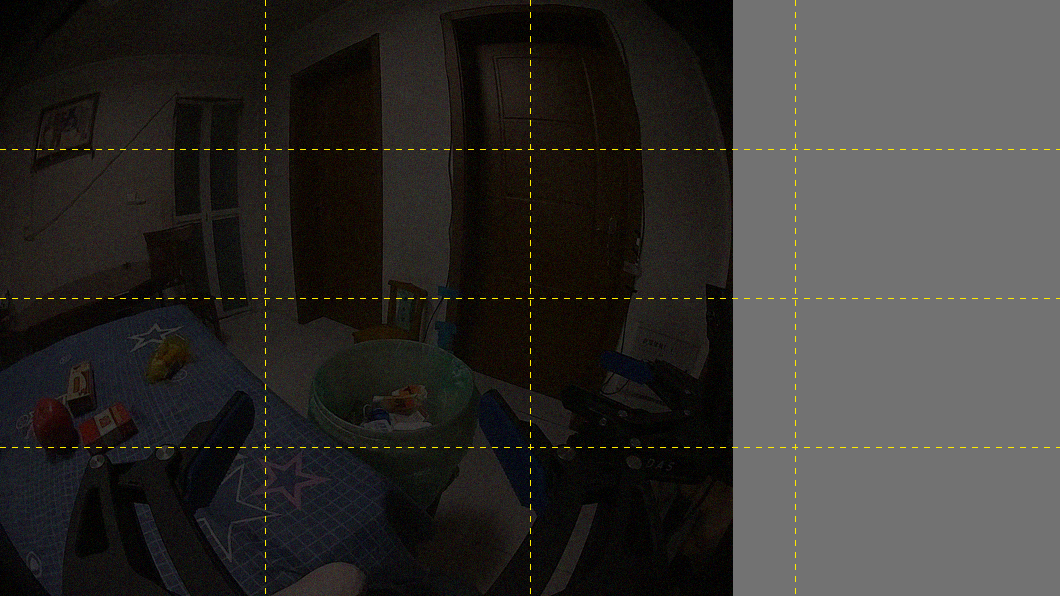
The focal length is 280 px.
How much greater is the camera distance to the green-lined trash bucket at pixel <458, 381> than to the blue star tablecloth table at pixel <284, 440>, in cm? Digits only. 13.5
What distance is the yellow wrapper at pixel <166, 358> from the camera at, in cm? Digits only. 36.0
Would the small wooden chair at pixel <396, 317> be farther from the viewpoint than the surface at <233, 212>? no
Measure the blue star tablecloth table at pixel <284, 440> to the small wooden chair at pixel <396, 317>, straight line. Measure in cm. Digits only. 130.2
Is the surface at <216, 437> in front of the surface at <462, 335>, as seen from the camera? yes
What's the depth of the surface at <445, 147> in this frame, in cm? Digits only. 112.2
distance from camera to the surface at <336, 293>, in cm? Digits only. 221.3
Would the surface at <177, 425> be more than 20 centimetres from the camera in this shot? yes
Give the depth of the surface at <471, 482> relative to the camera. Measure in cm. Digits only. 86.7
